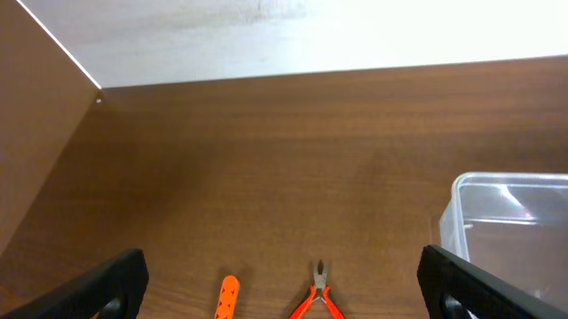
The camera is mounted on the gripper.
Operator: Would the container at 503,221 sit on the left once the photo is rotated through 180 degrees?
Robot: Yes
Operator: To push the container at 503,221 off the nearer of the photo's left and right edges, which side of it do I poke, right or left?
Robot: Left
